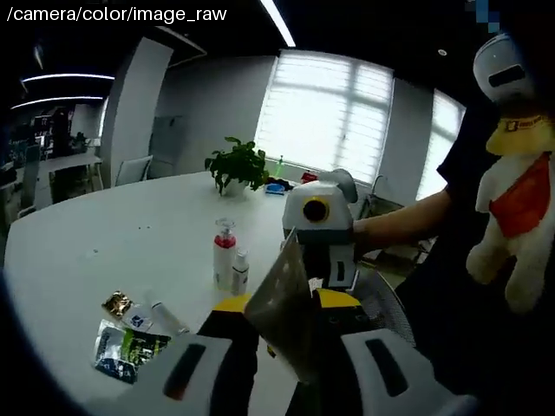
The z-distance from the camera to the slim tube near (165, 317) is 23.4 centimetres.
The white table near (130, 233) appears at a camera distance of 45.8 centimetres.
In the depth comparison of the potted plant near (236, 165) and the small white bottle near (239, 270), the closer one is the small white bottle.
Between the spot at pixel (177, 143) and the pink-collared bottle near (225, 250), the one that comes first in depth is the pink-collared bottle near (225, 250).
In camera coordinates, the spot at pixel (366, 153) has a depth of 221.1 centimetres.
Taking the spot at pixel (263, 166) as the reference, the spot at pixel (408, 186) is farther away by 98.6 centimetres.
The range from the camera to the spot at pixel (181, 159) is 291.3 centimetres.
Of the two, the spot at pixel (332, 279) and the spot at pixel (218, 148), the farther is the spot at pixel (218, 148).
